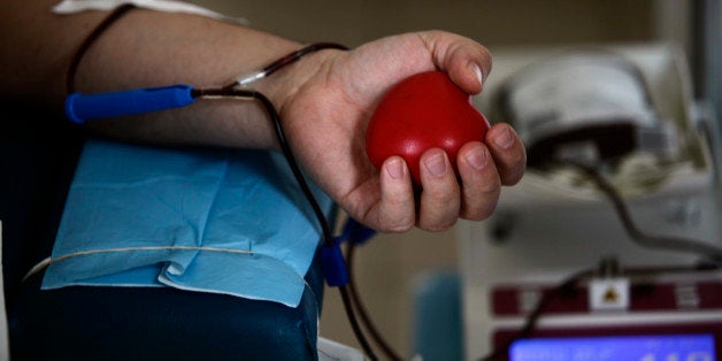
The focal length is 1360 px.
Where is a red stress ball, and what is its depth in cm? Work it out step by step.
Location: (423, 121)
Opposite edges: (366, 139), (473, 106)
Span in the image = sqrt((473 - 366)**2 + (139 - 106)**2) = 112 px
Real span ~ 6.5 cm
Depth = focal length * real span / span in the image = 1360 * 6.5 / 112 = 78.9 cm
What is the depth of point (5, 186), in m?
0.87
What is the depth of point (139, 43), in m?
0.93
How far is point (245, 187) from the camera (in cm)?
88.3
